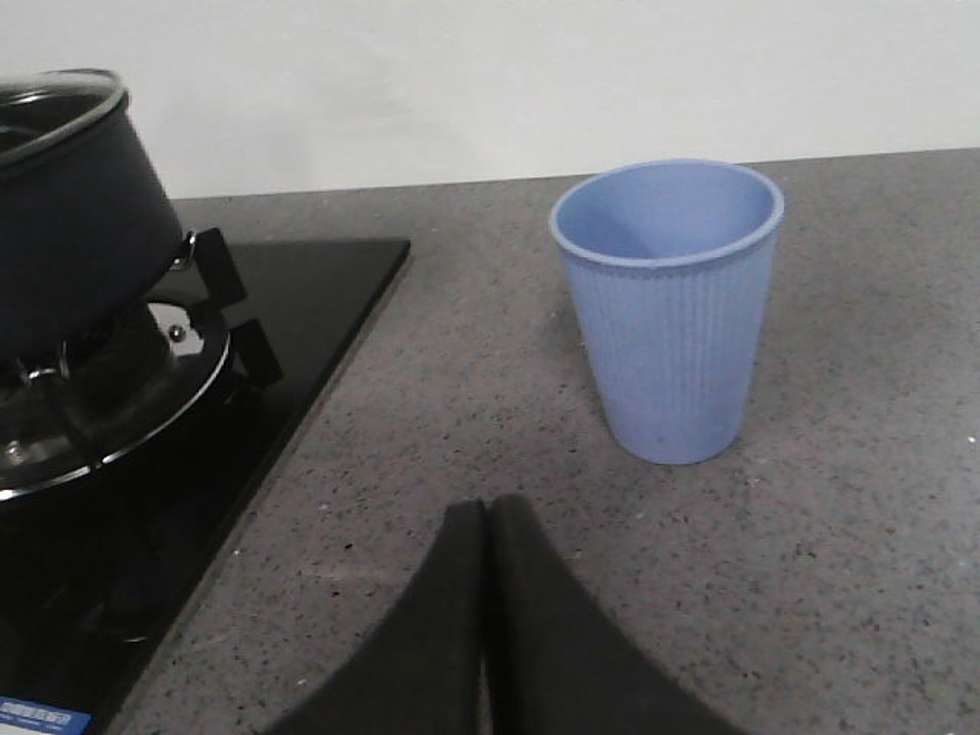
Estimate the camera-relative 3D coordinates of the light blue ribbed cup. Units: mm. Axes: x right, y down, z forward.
73, -46, 316
